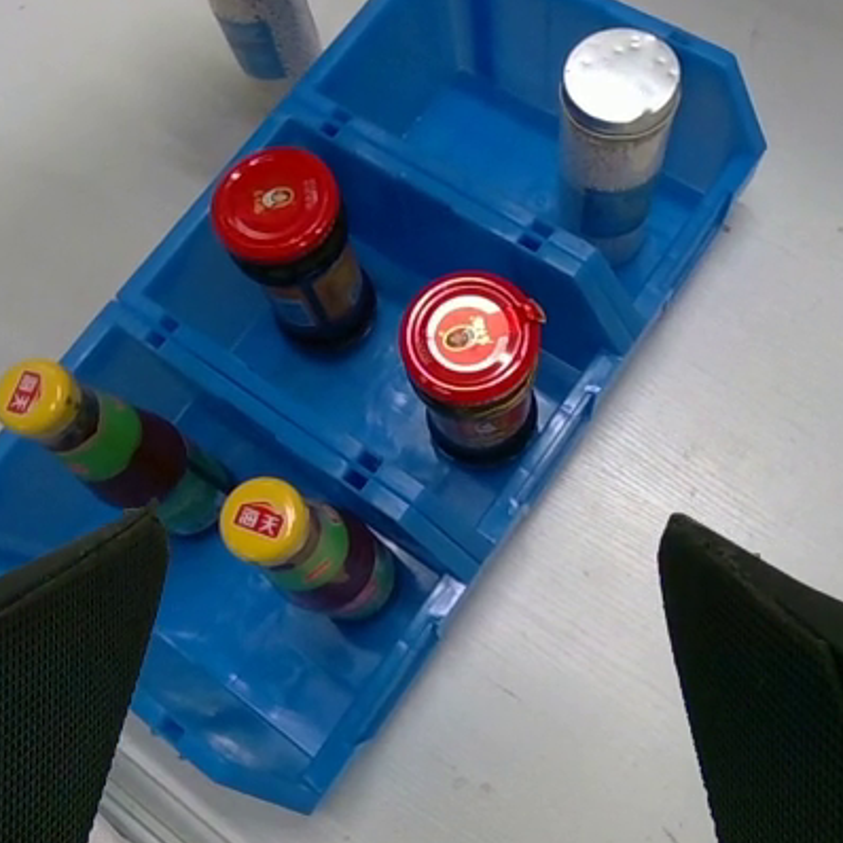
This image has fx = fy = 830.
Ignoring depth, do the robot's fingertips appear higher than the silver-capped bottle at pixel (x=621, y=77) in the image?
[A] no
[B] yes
A
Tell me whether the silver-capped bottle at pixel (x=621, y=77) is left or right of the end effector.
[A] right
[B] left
A
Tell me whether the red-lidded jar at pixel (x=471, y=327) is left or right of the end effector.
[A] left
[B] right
B
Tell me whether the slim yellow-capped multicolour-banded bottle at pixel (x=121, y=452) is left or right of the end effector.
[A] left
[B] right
A
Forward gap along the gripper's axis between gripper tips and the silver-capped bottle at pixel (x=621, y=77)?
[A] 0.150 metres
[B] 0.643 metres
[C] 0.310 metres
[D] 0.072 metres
C
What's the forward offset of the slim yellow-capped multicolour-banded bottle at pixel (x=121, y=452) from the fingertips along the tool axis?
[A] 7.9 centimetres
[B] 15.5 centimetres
B
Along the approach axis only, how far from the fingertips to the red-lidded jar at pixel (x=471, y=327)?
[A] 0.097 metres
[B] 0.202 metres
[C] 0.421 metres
B
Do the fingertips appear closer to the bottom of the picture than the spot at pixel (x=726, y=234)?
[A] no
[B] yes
B
